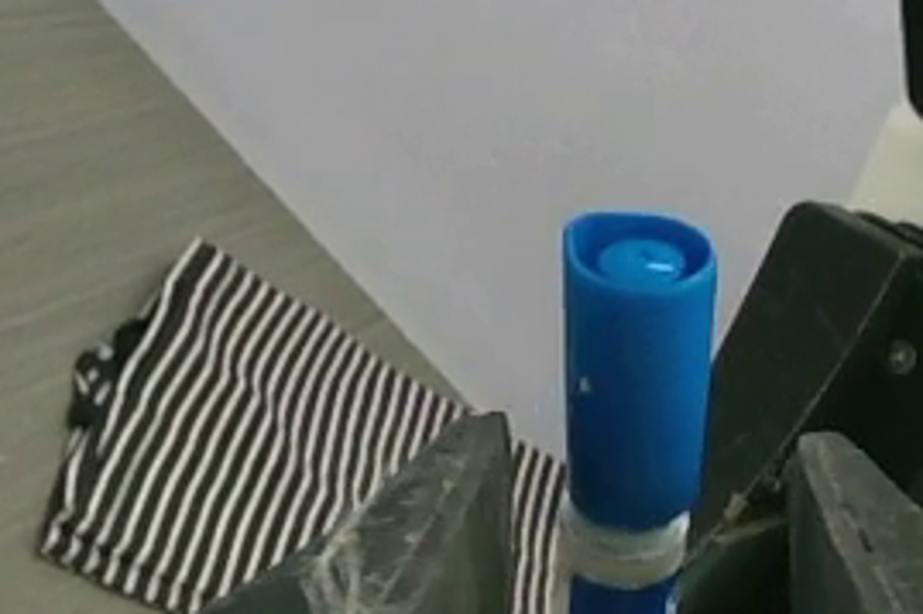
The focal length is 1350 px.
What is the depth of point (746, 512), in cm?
19.9
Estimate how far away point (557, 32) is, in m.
0.79
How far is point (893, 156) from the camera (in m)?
0.23
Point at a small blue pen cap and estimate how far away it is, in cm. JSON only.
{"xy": [636, 265], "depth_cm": 13.2}
